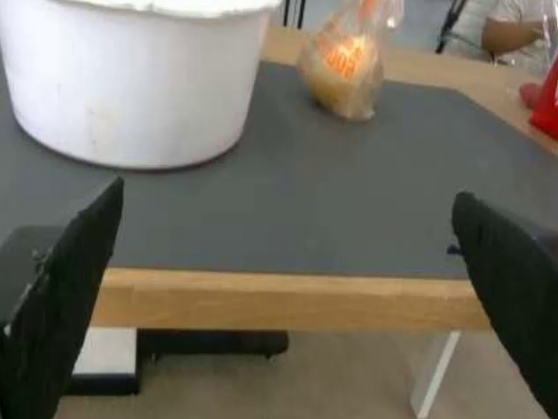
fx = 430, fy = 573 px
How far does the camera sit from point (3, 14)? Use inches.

Around 10.7 in

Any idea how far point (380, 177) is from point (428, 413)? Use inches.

Around 45.0 in

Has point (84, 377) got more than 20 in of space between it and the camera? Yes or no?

Yes

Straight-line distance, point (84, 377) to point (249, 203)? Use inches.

Around 40.2 in

